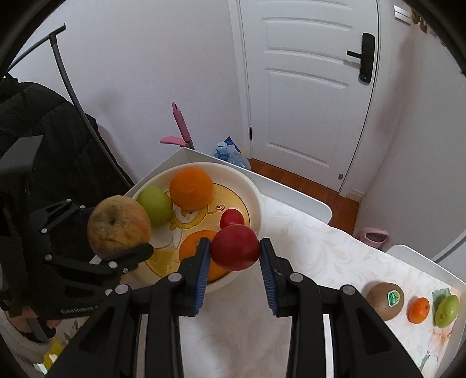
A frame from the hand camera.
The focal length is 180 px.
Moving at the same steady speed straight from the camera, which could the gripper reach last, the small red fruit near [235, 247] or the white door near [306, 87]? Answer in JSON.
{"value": "the white door"}
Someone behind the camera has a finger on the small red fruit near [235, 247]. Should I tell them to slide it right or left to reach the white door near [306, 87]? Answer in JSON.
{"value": "right"}
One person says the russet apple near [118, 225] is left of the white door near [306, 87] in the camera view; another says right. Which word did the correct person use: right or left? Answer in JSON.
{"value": "left"}
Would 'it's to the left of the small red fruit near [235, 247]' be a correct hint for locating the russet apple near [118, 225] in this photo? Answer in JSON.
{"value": "yes"}
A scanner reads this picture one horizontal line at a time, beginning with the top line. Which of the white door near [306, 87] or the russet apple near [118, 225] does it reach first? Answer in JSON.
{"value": "the white door"}
